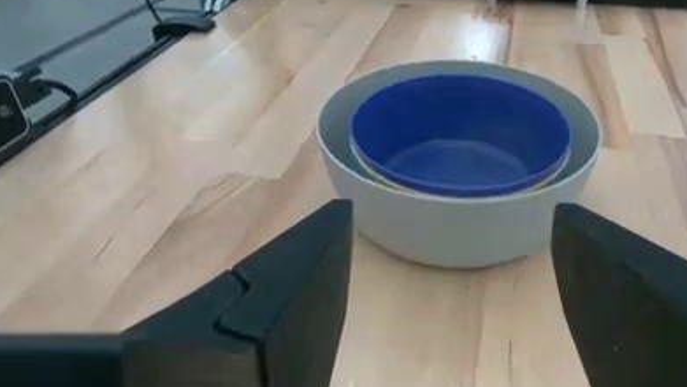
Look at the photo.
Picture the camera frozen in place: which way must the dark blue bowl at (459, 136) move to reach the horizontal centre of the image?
Left
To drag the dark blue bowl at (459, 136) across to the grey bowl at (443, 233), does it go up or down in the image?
Down
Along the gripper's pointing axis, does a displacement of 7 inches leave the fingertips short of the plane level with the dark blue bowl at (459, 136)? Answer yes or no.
Yes
